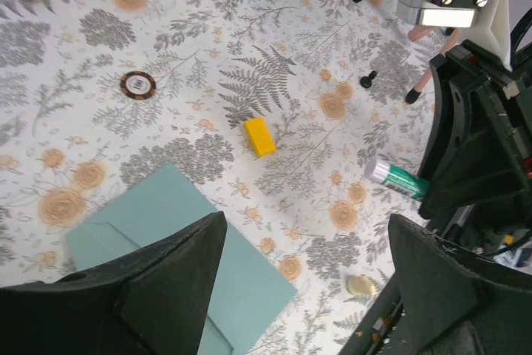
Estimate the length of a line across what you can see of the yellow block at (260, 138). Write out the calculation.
True size ≈ 5.1 cm
Edges: (252, 119), (267, 153)
Size in the image = sqrt((267 - 252)^2 + (153 - 119)^2) = 37 px
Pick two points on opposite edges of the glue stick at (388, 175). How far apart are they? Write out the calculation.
True size ≈ 5.4 cm
Edges: (366, 165), (425, 192)
Size in the image = sqrt((425 - 366)^2 + (192 - 165)^2) = 65 px
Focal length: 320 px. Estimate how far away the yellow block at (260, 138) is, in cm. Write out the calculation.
Distance from the camera = focal length * true size / size in the image = 320 * 5.1 / 37 = 44.1 cm
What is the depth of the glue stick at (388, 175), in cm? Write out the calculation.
Distance from the camera = focal length * true size / size in the image = 320 * 5.4 / 65 = 26.6 cm
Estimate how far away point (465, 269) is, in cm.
8.1
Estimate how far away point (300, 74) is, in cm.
49.2
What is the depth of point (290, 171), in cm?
43.4
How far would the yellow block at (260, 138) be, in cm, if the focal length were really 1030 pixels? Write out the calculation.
Distance from the camera = focal length * true size / size in the image = 1030 * 5.1 / 37 = 142.0 cm
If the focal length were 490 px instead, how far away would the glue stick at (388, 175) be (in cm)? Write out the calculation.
Distance from the camera = focal length * true size / size in the image = 490 * 5.4 / 65 = 40.7 cm
